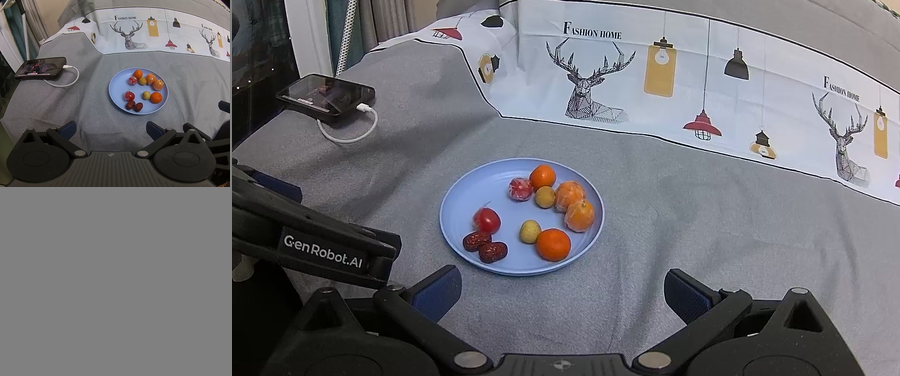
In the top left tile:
<question>From the camera's point of view, which is nearer: the phone @ (41, 70) or the small yellow-green fruit @ (146, 95)?</question>
<answer>the phone</answer>
<question>what is distance of the wrapped red fruit @ (129, 96) to the camera
In centimeters, please. Round it.</question>
<answer>32 centimeters</answer>
<question>Between the orange @ (156, 97) and the blue plate @ (119, 86), which is further from where the shot was taken?</question>
<answer>the blue plate</answer>
<question>Checking: how far is the surface at (141, 170) from my camera right now? In centimeters, please. Round it.</question>
<answer>5 centimeters</answer>
<question>Please tell me the depth of the surface at (152, 22) as seen from the camera. In centimeters, please. Round it.</question>
<answer>48 centimeters</answer>
<question>What distance is the surface at (134, 181) from the camera at? In centimeters, please. Round it.</question>
<answer>4 centimeters</answer>
<question>Pick the nearer of the surface at (197, 68) and the bed @ (93, 118).</question>
<answer>the bed @ (93, 118)</answer>
<question>The surface at (73, 45) — depth? In centimeters, please. Round it.</question>
<answer>33 centimeters</answer>
